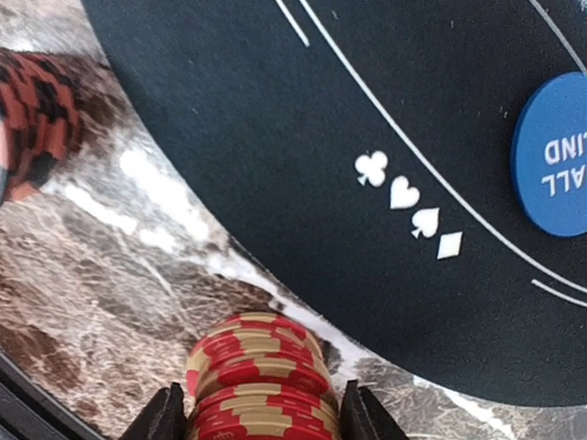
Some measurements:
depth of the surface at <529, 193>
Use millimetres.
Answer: Estimated at 101 mm.
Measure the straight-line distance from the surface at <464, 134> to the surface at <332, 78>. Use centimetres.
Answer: Straight line: 3.8 cm.
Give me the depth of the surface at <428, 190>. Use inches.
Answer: It's roughly 4.1 in from the lens.
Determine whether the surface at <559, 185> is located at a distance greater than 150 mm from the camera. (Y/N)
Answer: N
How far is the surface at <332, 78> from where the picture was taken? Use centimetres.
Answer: Approximately 9.4 cm.
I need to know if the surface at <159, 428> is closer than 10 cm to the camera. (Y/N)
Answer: Y
